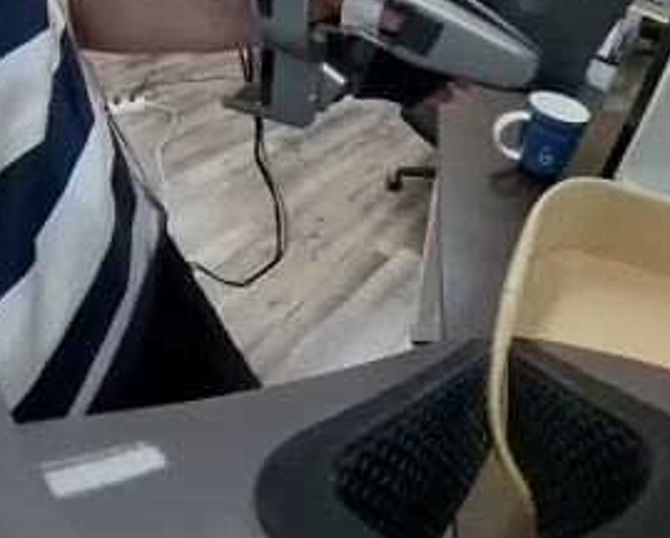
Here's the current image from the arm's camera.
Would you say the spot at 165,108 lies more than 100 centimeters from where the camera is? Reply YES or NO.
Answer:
YES
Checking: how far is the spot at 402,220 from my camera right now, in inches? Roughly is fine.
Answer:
58 inches or so.
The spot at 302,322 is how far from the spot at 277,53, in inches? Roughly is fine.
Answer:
The distance is about 43 inches.
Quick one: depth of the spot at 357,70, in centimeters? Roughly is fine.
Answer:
The depth is 21 centimeters.
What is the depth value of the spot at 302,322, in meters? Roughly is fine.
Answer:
I'd estimate 1.24 meters.
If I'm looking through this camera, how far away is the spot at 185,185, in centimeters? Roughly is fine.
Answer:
Approximately 165 centimeters.
